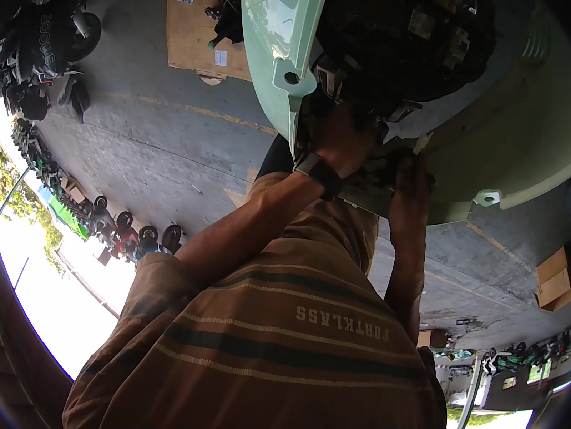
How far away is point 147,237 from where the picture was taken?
173.27 inches

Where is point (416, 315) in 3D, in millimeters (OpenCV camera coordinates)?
(212, 162, 283)

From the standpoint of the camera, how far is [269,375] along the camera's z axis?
0.13 meters

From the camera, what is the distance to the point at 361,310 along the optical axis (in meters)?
0.21

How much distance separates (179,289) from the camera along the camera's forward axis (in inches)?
7.96

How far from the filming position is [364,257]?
0.44m

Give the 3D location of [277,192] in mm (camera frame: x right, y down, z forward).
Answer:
(-8, -23, 237)

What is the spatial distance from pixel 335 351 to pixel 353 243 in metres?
0.30

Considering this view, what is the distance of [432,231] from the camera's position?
1.46 m

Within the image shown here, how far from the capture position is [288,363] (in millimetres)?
144

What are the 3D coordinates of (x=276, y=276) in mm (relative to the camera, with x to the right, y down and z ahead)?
(-9, 65, 224)

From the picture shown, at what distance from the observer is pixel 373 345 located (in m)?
0.18

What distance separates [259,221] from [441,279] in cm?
246.3

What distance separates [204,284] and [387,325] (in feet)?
0.71

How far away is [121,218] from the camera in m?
4.43

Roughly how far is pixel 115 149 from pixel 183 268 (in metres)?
3.30

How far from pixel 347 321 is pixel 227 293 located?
12.2cm
